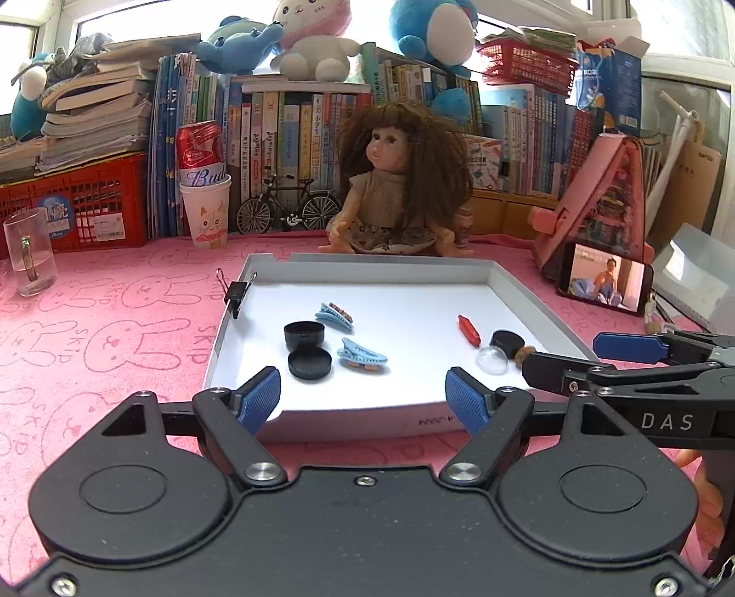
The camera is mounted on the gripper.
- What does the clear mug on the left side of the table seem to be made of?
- It seems to be made of clear glass or plastic.
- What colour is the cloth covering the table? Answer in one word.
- Pink
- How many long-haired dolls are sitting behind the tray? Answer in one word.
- One
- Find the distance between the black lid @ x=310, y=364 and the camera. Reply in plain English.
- The black lid @ x=310, y=364 lies at roughly 254 millimetres from the camera.
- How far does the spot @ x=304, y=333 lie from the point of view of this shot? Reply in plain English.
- The camera depth at the spot @ x=304, y=333 is 277 millimetres.
